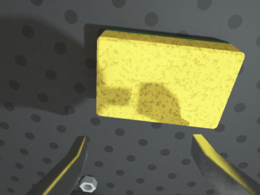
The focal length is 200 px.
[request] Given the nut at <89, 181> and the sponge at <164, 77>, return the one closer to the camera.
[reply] sponge
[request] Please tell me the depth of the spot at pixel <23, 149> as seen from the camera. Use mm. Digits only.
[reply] 256
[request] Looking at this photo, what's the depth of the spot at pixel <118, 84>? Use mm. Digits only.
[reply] 164
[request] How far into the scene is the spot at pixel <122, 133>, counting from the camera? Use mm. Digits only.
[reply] 233
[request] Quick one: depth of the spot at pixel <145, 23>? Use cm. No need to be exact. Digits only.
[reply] 17
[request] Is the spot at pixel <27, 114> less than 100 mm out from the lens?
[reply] No
